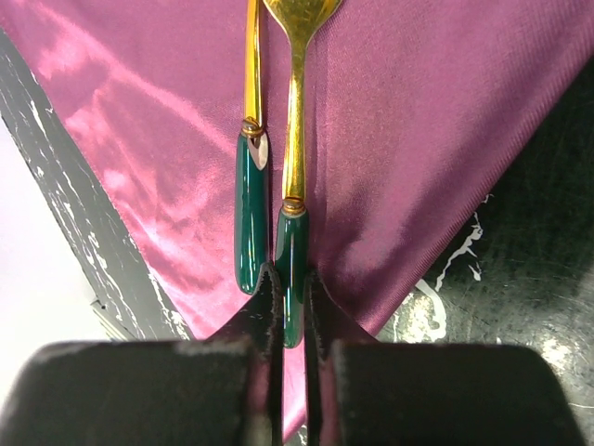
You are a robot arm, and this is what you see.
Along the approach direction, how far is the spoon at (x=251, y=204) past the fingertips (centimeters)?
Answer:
1.3 cm
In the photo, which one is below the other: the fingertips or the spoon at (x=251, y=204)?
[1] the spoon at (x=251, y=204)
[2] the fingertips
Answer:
[2] the fingertips
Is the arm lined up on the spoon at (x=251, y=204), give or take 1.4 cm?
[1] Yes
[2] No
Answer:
[2] No
